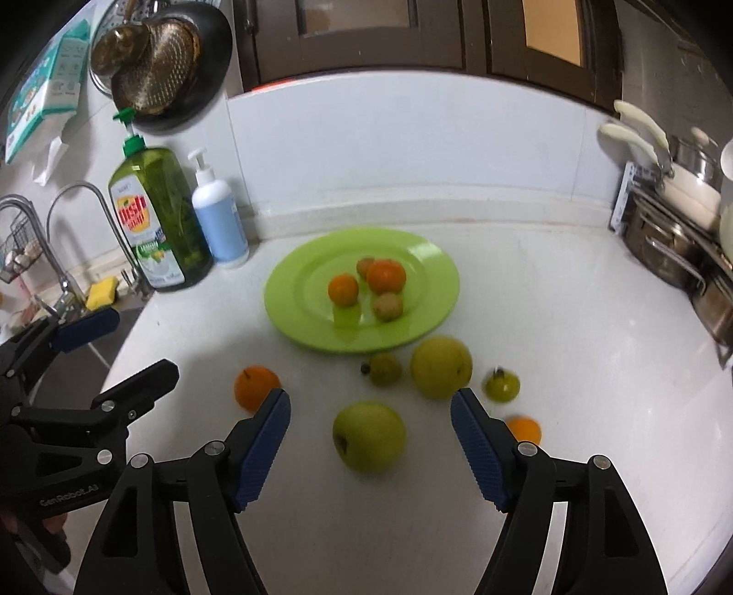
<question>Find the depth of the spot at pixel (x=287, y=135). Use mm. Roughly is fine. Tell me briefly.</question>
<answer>341 mm or so.</answer>
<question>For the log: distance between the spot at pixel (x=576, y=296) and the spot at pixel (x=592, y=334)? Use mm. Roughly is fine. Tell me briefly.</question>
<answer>~68 mm</answer>
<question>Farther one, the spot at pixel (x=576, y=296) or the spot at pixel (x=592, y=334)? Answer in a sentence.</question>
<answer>The spot at pixel (x=576, y=296) is deeper.</answer>
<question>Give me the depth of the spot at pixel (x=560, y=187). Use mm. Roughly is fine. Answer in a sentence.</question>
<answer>I'd estimate 403 mm.</answer>
